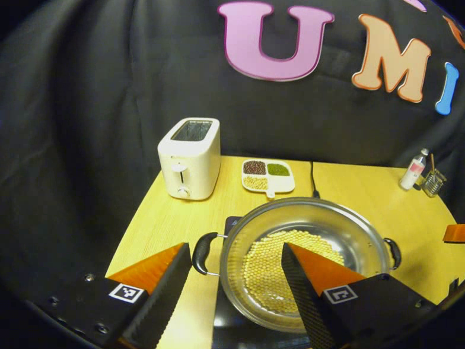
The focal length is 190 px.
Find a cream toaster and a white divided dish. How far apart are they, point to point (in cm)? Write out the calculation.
Cream toaster: at (191, 143), depth ~ 42.3 cm
White divided dish: at (280, 184), depth ~ 54.4 cm
Gap in the image plane ~ 26.2 cm
Depth gap = 54.4 - 42.3 = 12.1 cm
Distance = sqrt(gap in the image plane**2 + depth gap**2) = sqrt(26.2**2 + 12.1**2) = 28.9 cm
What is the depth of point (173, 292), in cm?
8.6
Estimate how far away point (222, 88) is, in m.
0.53
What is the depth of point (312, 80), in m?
0.48
